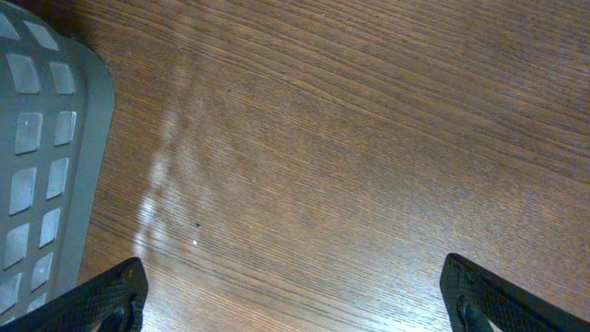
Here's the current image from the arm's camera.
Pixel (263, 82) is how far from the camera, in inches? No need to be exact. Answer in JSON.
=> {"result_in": 8}
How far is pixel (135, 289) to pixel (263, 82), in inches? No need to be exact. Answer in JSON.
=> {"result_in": 6}
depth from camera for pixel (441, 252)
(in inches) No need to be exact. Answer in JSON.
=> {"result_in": 8}
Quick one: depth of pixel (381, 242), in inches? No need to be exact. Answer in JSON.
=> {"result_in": 8}
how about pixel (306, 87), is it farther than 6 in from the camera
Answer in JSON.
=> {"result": true}
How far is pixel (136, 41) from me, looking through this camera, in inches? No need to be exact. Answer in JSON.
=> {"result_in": 8}
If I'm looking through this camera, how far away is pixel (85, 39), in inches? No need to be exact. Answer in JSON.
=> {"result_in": 9}
